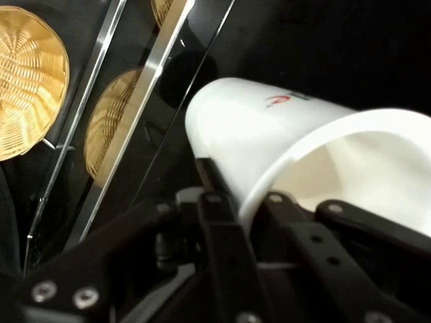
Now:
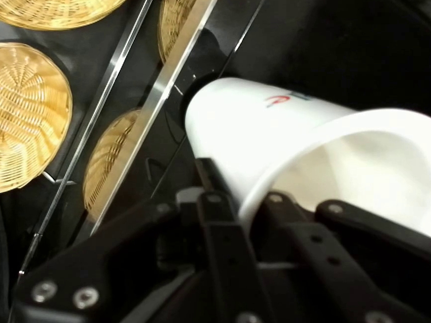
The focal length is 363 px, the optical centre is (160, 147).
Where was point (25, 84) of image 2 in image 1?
[19, 50]
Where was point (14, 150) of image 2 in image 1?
[13, 118]
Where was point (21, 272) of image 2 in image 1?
[29, 236]
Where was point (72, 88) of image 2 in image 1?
[68, 52]
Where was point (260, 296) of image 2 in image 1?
on the gripper
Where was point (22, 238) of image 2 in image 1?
[27, 205]
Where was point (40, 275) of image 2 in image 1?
on the gripper
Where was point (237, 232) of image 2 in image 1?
on the gripper
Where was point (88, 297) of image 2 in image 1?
on the gripper
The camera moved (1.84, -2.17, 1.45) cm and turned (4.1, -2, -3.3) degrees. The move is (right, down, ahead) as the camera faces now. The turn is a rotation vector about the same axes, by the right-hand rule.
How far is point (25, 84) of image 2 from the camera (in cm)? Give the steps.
In image 1: (19, 50)
Lens distortion: small
Without the rotation = (19, 50) rotated by (-4.1, 2, 3.3) degrees = (41, 71)
Shift in x = 41 − 25 = 16 px
Pixels from centre = 41 − 160 = -119 px
Depth = (focal length × move right − pixels from centre × move ahead) / shift = (363 × 1.84 − (-119) × 1.45) / 16 = (667.92 − (-172.55)) / 16 = 840.47 / 16 = 52.5 cm
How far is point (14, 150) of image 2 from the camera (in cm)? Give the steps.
In image 1: (13, 118)
Lens distortion: small
Without the rotation = (13, 118) rotated by (-4.1, 2, 3.3) degrees = (29, 136)
Shift in x = 29 − 14 = 15 px
Pixels from centre = 29 − 160 = -131 px
Depth = (focal length × move right − pixels from centre × move ahead) / shift = (363 × 1.84 − (-131) × 1.45) / 15 = (667.92 − (-189.95)) / 15 = 857.87 / 15 = 57.2 cm
